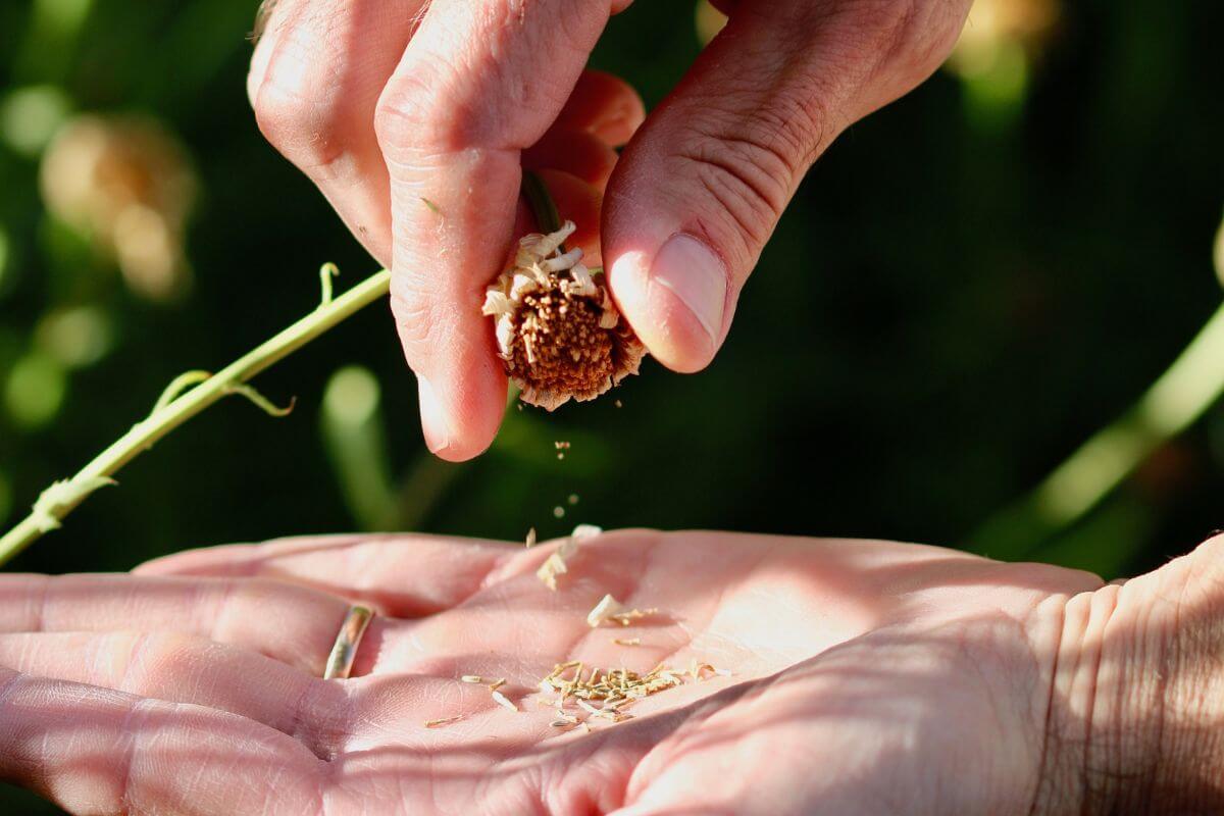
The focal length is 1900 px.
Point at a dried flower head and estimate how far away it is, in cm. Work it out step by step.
Location: (559, 324)
Edge pixels: (520, 241), (594, 398)
Size in pixels = √((594 - 520)² + (398 - 241)²) = 174 px
True size ≈ 2.4 cm
Distance = focal length × true size / size in pixels = 1900 × 2.4 / 174 = 26.2 cm
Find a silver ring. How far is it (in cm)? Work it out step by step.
Location: (348, 643)
Edge pixels: (330, 679), (363, 607)
Size in pixels = √((363 - 330)² + (679 - 607)²) = 79 px
True size ≈ 1.2 cm
Distance = focal length × true size / size in pixels = 1900 × 1.2 / 79 = 28.9 cm
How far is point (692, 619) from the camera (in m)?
0.30
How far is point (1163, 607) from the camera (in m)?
0.26
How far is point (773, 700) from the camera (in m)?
0.24
